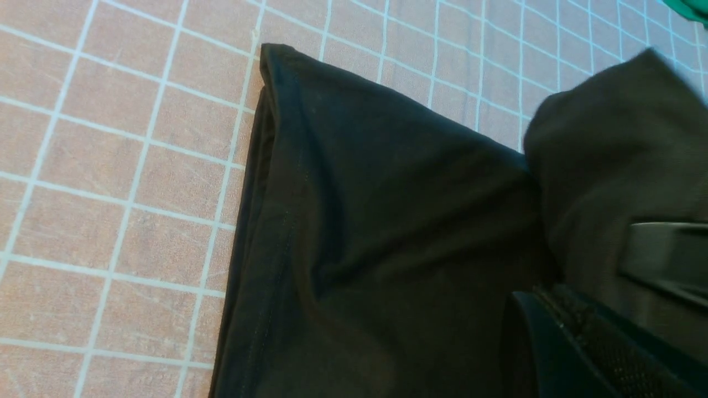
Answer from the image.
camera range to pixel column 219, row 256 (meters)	0.297
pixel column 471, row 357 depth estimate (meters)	0.352
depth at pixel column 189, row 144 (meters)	0.306
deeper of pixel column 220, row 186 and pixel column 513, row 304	pixel column 220, row 186
